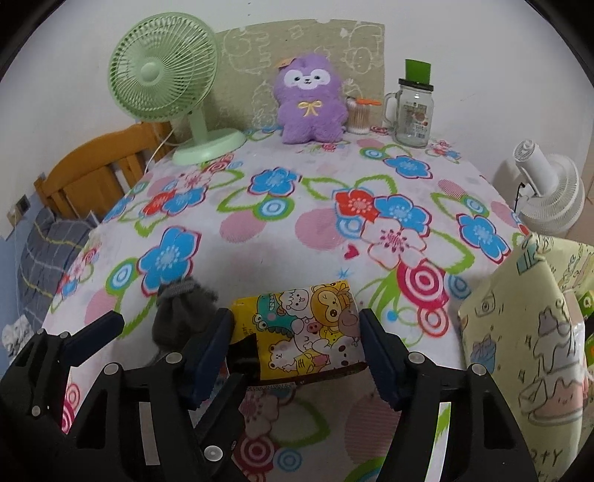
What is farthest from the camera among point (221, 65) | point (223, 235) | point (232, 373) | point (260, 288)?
point (221, 65)

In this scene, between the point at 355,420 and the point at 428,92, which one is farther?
the point at 428,92

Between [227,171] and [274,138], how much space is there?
15.9cm

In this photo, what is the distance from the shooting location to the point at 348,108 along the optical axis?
0.407 m

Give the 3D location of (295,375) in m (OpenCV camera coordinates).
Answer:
(0.000, 0.059, 0.100)

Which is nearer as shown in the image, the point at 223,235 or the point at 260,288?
the point at 260,288

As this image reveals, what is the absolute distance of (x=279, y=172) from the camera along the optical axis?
1.078ft

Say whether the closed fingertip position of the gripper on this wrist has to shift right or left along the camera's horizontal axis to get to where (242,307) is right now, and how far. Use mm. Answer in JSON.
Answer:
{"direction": "left", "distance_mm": 30}

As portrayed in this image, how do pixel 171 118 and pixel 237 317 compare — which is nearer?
pixel 237 317

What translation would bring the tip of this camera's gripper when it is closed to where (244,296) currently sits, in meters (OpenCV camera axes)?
(-0.043, -0.001, 0.058)

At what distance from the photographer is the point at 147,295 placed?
0.194 meters

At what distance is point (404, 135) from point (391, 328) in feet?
1.302

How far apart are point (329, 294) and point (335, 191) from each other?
0.195 meters

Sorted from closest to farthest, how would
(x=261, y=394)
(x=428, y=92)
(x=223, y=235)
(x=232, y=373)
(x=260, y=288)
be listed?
(x=232, y=373)
(x=261, y=394)
(x=260, y=288)
(x=223, y=235)
(x=428, y=92)

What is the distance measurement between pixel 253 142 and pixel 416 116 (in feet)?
1.131

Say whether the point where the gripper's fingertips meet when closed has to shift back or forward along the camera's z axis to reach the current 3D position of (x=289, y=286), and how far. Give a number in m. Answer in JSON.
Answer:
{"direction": "forward", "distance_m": 0.062}

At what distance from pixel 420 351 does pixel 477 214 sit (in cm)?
22.3

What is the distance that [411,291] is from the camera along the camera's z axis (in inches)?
6.87

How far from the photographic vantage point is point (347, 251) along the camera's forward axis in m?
0.211

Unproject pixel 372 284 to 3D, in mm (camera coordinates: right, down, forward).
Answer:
(65, 25, 184)

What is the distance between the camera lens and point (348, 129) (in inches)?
17.63

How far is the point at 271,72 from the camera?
1.348 feet

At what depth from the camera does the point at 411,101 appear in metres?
0.322

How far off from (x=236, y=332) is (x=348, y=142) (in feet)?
1.345

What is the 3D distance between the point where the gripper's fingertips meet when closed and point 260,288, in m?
0.070

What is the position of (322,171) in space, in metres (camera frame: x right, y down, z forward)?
(0.040, -0.121, 0.321)

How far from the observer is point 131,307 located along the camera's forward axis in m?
0.184
